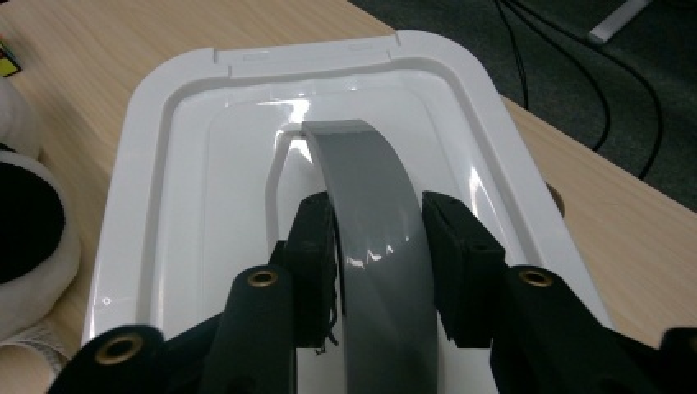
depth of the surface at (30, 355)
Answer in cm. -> about 22.7 cm
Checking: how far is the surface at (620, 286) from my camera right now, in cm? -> about 26.1 cm
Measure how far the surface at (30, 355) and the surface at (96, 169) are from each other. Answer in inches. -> about 5.5 in
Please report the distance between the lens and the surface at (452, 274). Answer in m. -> about 0.077 m
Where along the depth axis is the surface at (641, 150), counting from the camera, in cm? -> about 111.3 cm
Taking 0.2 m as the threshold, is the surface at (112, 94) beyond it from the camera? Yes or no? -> yes
